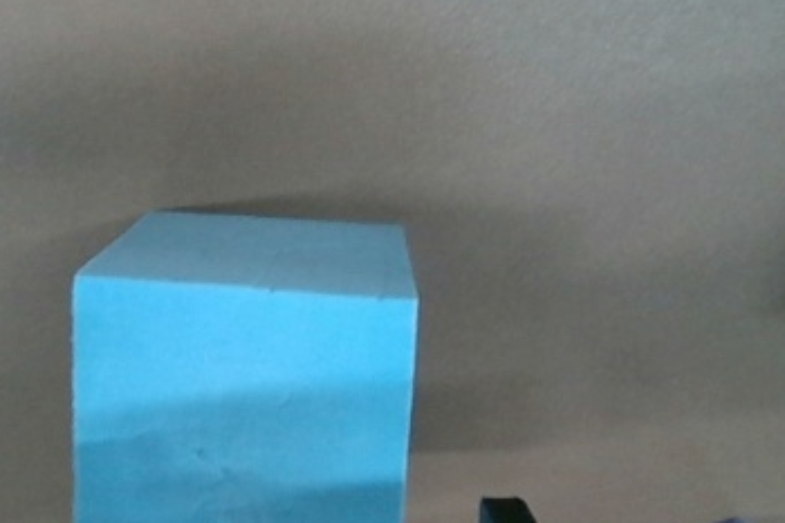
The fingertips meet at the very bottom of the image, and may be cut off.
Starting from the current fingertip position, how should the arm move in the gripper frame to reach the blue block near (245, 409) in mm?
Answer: 5 mm to the right / 27 mm up / 17 mm back
